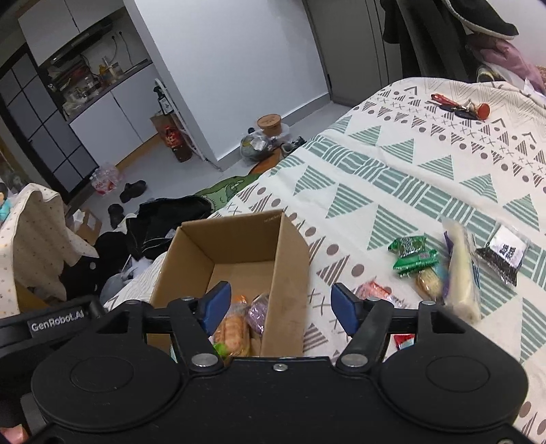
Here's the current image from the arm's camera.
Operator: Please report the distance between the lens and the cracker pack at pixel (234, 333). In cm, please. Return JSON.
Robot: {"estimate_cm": 25.9}
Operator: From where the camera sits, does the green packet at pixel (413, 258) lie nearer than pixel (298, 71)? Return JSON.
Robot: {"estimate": true}
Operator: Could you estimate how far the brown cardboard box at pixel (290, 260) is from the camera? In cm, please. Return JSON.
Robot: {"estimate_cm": 25.8}
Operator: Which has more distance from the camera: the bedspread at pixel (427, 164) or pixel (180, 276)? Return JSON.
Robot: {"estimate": "bedspread at pixel (427, 164)"}
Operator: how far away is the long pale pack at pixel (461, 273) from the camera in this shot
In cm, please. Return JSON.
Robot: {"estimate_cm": 19.7}
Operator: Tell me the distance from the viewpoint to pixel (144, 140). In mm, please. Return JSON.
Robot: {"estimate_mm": 2081}
